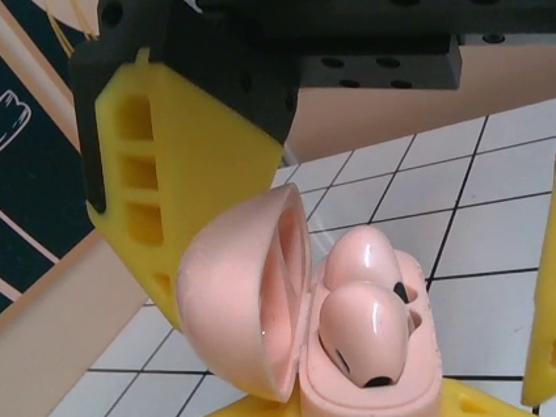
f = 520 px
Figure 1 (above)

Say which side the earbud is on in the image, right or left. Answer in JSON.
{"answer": "right"}

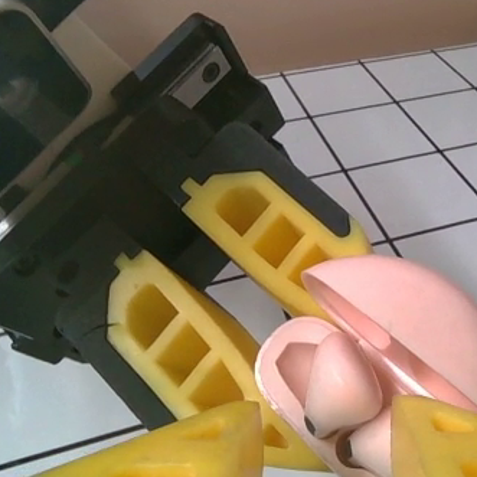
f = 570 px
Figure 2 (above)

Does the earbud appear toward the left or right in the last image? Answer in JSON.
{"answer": "right"}

